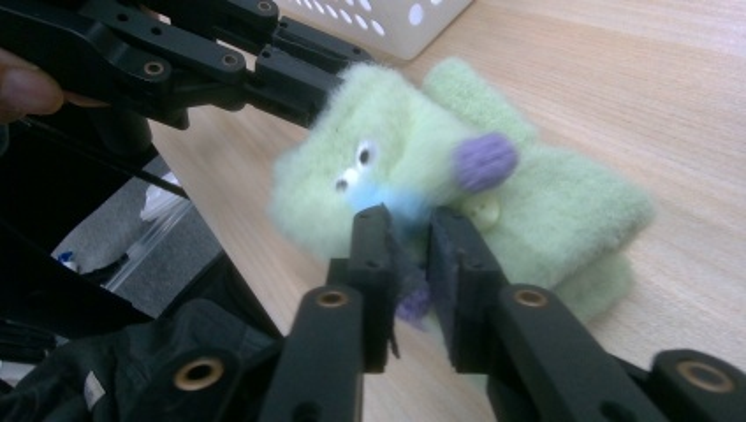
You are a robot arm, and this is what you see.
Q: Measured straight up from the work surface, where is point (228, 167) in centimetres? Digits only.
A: 0.0
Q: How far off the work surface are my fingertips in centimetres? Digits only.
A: 4.0
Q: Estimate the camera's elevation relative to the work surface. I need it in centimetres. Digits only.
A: 13.5
